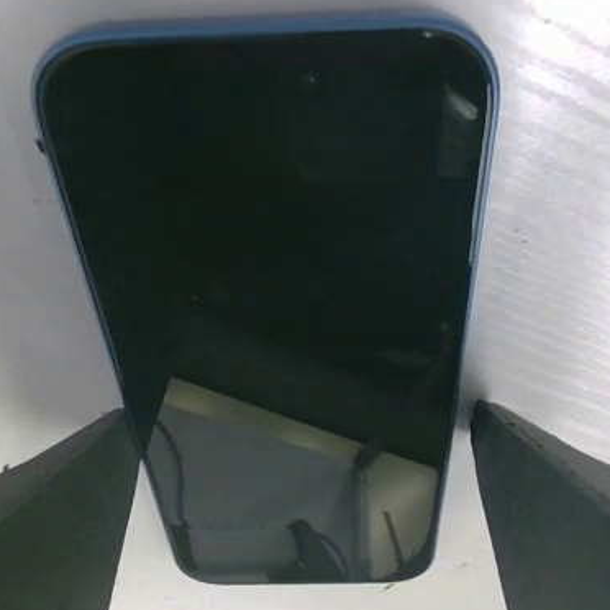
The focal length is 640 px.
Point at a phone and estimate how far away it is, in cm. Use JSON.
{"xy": [273, 177], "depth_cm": 10.5}
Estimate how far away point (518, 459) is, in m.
0.12
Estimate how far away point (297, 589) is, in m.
0.19
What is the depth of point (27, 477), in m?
0.10
